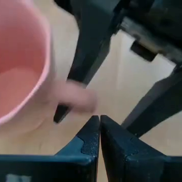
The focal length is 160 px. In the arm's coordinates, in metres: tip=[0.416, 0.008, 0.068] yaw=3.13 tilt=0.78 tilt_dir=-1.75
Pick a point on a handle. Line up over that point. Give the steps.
Handle: pixel (78, 98)
Spot straight below the gripper: (82, 137)
Offset right in the picture ≈ -0.015 m
Offset up in the picture ≈ 0.011 m
Picture right, in the arm's axes = (cos(yaw), sin(yaw)) = (cos(3.13), sin(3.13)) = (-1.000, 0.012)
Picture up, in the arm's axes = (-sin(yaw), cos(yaw)) = (-0.012, -1.000)
Move = offset right × picture right + offset up × picture up = -0.015 × (-1.000, 0.012) + 0.011 × (-0.012, -1.000) = (0.015, -0.011) m
Goal = tip + move = (0.416, 0.008) + (0.015, -0.011) = (0.431, -0.003) m
Distance to move = √(0.015² + (-0.011)²) = 0.019 m
Lined up already (within 0.02 m)? 0.019 < 0.02, so yes
